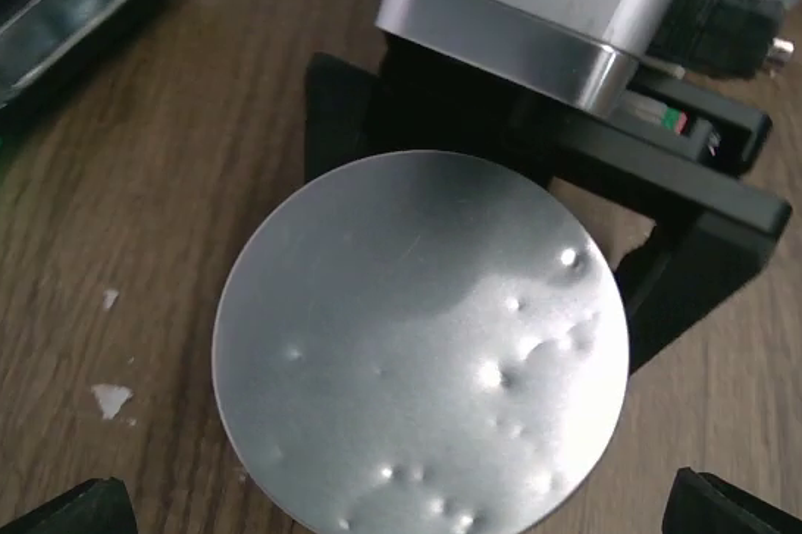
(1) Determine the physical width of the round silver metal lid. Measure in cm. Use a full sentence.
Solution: The real width of the round silver metal lid is roughly 8.3 cm.
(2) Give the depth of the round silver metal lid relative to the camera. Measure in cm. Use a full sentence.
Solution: The round silver metal lid sits 11.7 cm from the camera.
